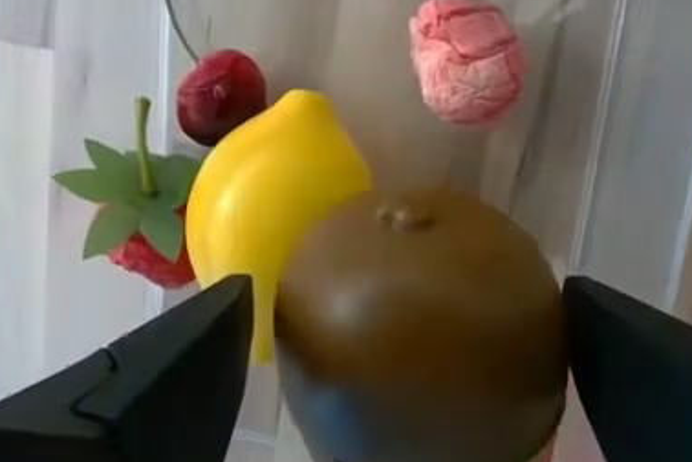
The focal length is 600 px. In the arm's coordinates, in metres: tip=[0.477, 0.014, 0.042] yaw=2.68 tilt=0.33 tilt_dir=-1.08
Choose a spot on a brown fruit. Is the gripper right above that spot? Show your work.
Brown fruit: pixel (416, 318)
Where the gripper would land: (421, 306)
Error right in the picture: about 0.004 m
Error up in the picture: about 0.006 m (as if seen from straight overhead; perspective puts the point's pixel below the landing spot)
Picture right, in the arm's axes = (cos(yaw), sin(yaw)) = (cos(2.68), sin(2.68)) = (-0.895, 0.445)
Picture up, in the arm's axes = (-sin(yaw), cos(yaw)) = (-0.445, -0.895)
Move = error right * picture right + error up * picture up = 0.004 * (-0.895, 0.445) + 0.006 * (-0.445, -0.895) = (-0.006, -0.004) m
New position = tip + move = (0.477, 0.014) + (-0.006, -0.004) = (0.471, 0.010) m
Length of the move = sqrt((-0.006)^2 + (-0.004)^2) = 0.007 m
Lined up (within 0.02 m)? 0.007 < 0.02, so yes
